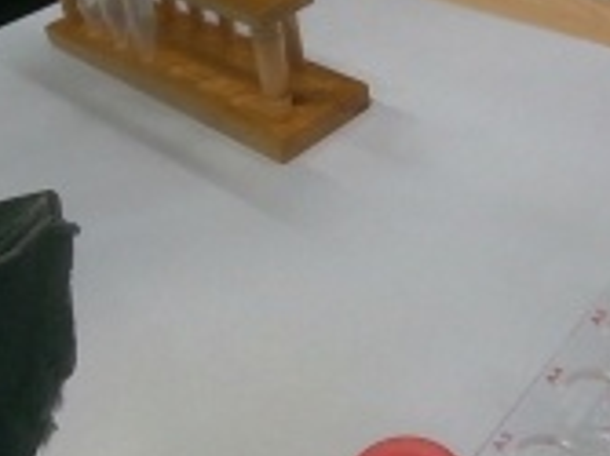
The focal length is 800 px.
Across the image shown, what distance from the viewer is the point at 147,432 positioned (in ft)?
0.971

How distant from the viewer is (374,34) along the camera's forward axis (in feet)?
1.648

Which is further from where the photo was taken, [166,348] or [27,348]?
[166,348]

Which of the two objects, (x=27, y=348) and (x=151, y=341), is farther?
(x=151, y=341)

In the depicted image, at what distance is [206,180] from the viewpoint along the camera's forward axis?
0.408 meters

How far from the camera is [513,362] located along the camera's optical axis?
11.51 inches

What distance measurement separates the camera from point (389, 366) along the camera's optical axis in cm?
30.0

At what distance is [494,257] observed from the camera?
334 mm

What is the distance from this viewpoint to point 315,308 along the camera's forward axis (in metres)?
0.329

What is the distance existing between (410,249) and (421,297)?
0.098 feet

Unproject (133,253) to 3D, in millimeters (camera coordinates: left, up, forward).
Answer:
(77, -11, 373)

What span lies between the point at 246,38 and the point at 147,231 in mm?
160

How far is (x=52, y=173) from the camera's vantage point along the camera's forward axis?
0.434m

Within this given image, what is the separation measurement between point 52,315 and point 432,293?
9.99 inches

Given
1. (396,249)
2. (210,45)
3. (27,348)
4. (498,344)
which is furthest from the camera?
(210,45)

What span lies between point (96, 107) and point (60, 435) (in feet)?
0.773

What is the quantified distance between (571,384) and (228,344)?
0.156 m

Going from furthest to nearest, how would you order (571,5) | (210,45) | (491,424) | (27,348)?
(571,5) > (210,45) > (491,424) > (27,348)

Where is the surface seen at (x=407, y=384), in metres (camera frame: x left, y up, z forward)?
(-0.038, -0.057, 0.293)

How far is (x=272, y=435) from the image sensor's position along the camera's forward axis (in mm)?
286

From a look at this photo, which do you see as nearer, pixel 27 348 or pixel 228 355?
pixel 27 348

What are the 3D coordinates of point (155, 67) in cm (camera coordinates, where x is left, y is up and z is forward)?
(8.9, 9.7, 48.0)

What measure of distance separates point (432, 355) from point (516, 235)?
0.076 metres
